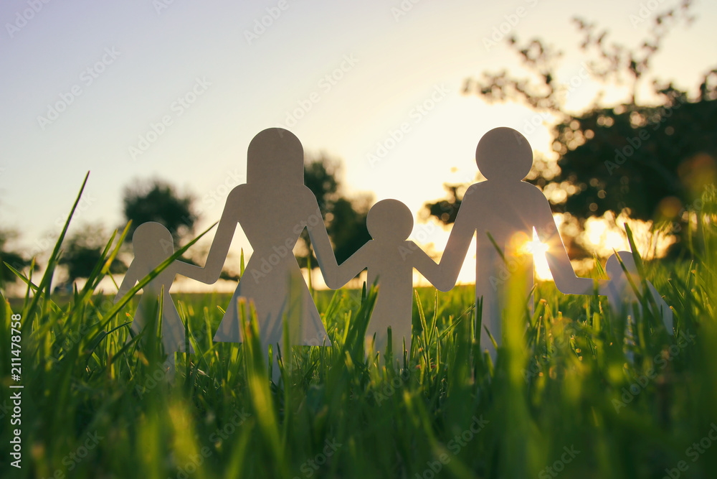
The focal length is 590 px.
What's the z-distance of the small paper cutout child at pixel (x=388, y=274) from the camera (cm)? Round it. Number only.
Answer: 26
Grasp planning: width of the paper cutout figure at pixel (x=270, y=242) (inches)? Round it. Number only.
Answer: 3
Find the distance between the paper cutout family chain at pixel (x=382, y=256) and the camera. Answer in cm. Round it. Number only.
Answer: 26
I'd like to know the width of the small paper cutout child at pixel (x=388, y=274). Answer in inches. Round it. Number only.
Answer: 2
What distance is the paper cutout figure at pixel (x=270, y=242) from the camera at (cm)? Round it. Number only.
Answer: 28
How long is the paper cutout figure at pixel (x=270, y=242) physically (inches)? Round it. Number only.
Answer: 5
